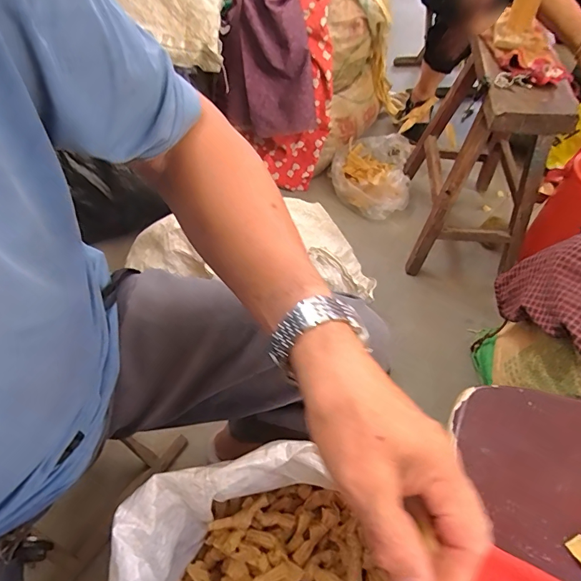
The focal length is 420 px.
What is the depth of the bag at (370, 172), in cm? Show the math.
Endpoints: (372, 136), (372, 220)
Physical size ≈ 24.7 cm
Size in the image = 220 - 136 = 84 px
Depth = focal length * physical size / size in the image = 420 * 24.7 / 84 = 123.5 cm
